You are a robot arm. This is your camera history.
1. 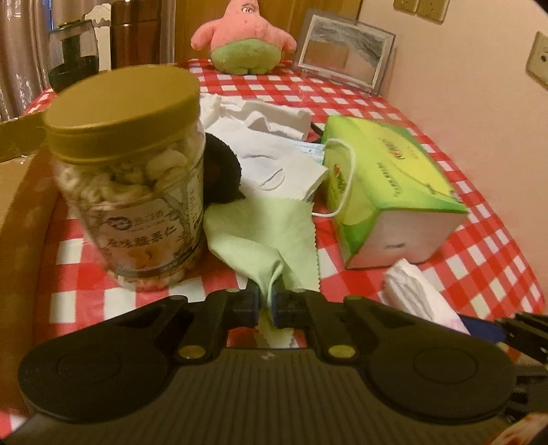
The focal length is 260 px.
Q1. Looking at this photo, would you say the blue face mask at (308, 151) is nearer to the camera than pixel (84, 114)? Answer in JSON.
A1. {"answer": false}

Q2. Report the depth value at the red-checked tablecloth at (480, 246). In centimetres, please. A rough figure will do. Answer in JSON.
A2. {"answer_cm": 25}

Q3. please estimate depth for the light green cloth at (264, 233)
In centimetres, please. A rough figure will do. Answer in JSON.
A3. {"answer_cm": 20}

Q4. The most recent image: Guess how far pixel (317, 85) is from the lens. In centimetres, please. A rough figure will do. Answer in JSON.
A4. {"answer_cm": 50}

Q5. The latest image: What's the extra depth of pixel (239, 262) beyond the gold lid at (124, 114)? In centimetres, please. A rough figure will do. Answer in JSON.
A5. {"answer_cm": 6}

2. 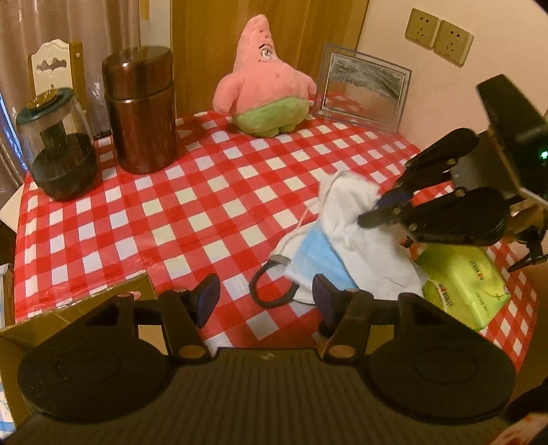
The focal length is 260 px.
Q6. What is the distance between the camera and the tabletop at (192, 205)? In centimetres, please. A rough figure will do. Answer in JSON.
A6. {"answer_cm": 35}

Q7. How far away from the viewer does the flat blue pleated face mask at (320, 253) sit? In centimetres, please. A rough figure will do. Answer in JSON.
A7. {"answer_cm": 28}

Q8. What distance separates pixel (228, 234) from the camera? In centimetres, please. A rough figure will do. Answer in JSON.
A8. {"answer_cm": 33}

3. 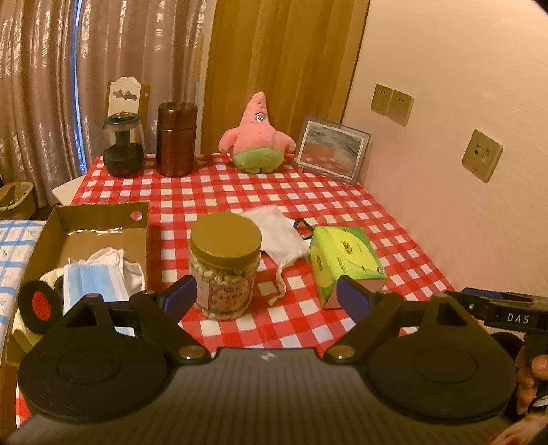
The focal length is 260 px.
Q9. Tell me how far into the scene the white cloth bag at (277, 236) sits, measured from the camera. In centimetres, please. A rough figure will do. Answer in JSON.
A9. {"answer_cm": 47}

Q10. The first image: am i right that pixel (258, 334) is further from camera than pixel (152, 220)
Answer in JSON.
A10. {"answer": true}

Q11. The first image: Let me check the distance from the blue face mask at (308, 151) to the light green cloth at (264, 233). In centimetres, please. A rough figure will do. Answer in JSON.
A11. {"answer_cm": 10}

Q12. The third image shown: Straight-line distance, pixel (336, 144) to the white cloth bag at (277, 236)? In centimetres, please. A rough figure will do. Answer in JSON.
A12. {"answer_cm": 42}

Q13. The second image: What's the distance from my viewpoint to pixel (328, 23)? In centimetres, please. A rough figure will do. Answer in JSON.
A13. {"answer_cm": 48}

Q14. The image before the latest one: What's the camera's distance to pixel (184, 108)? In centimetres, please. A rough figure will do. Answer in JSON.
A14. {"answer_cm": 49}

